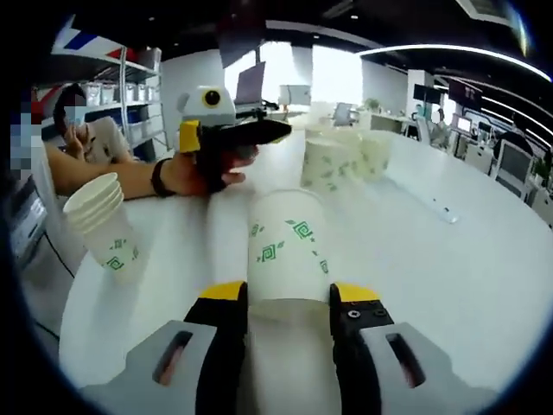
* **point [166, 206] or point [295, 211] farther away:** point [166, 206]
* **depth order point [351, 153] vs point [255, 342] - farther:** point [351, 153]
* **point [296, 332] distance from lens (millimeters):** 102
* **sensor-to-point [133, 178] distance (millimeters):** 272
* **camera range to point [295, 46] (millimeters):** 3536
* **real distance point [296, 332] to point [295, 211] (millimeters):** 86
